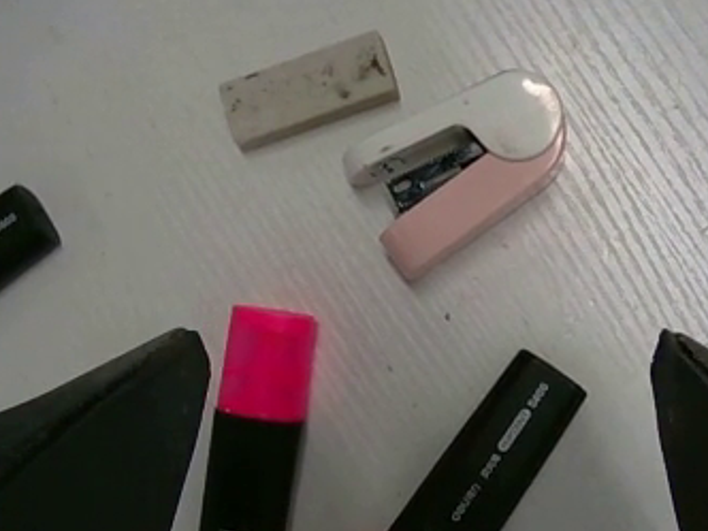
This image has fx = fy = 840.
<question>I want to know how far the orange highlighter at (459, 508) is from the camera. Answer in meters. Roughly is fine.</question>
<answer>0.24 meters</answer>
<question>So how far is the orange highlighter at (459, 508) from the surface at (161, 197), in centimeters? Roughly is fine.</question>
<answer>14 centimeters</answer>
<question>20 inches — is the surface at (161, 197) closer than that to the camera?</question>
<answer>Yes</answer>
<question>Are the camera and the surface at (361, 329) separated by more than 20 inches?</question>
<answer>No</answer>
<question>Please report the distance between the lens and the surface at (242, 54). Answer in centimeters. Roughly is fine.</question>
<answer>28 centimeters</answer>
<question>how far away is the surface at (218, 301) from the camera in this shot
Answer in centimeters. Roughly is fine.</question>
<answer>28 centimeters</answer>
